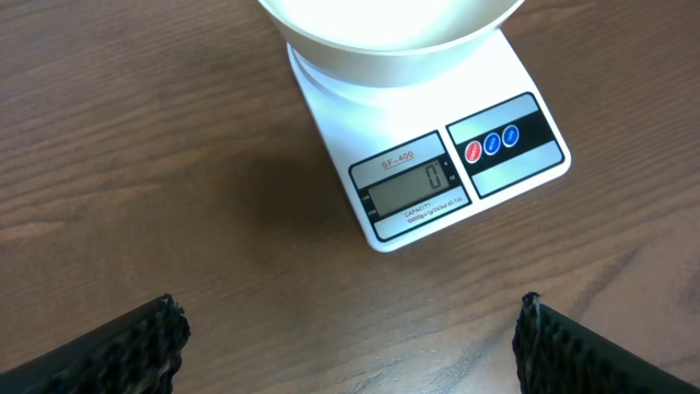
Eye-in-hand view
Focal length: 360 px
The forward offset of the grey display from the gripper's fingertips along the gripper's axis is 5.8 inches.
If you compare the blue TARE button @ <511, 132> and the scale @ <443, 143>, the one nearest the gripper jaws is the scale.
Measured left/right from the fingertips, the grey display sits 1.9 inches to the right.
